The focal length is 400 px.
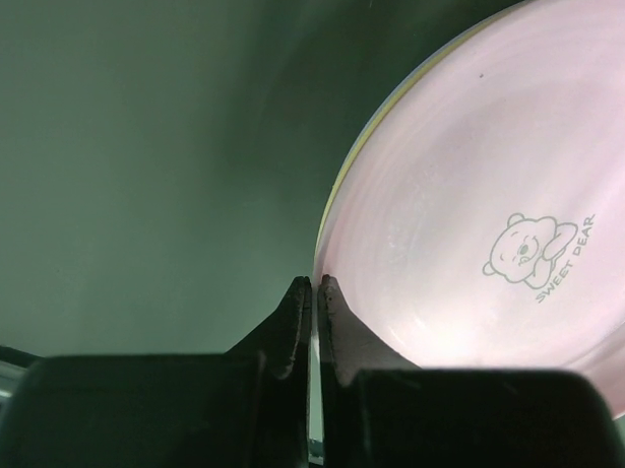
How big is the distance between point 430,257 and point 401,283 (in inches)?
0.66

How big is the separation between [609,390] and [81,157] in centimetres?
28.2

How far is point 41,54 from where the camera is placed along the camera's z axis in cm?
15.7

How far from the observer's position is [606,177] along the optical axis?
0.16 meters

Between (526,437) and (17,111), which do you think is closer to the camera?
(526,437)

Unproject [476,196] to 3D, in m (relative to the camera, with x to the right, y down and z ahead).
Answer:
(0.066, -0.015, 0.159)

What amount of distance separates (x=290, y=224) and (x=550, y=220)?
4.54 inches

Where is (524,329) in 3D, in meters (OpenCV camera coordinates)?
(0.107, 0.048, 0.198)

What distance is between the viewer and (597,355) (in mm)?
205

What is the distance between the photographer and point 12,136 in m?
0.17

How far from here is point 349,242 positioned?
14.9 centimetres

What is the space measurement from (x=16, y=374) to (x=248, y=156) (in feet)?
0.66

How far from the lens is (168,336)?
22.4cm

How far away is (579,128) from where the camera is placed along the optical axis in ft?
0.49

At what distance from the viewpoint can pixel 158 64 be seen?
6.22 inches

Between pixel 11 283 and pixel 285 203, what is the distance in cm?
15.5

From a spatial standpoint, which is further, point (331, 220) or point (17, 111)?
point (17, 111)

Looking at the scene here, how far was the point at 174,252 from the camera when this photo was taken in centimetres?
19.8

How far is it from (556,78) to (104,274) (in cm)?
21.9

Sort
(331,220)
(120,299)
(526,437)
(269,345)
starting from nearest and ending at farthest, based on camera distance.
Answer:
(526,437) < (269,345) < (331,220) < (120,299)

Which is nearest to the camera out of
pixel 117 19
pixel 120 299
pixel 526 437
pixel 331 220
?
pixel 526 437

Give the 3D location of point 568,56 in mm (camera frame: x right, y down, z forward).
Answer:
(87, -61, 134)

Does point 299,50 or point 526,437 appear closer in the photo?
point 526,437
